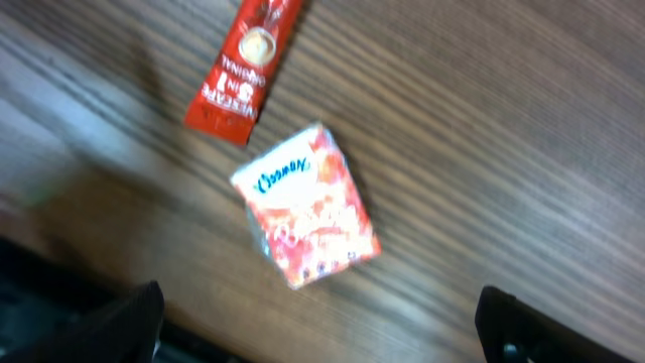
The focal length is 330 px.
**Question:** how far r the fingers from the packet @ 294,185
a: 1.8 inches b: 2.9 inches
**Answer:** b

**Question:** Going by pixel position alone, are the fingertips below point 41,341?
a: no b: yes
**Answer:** a

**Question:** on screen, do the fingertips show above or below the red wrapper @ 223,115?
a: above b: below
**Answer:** b

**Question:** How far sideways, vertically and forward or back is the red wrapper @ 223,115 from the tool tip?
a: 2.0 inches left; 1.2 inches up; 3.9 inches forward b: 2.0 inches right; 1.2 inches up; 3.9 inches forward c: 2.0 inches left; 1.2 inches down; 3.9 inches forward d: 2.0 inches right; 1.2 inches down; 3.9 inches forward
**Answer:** a

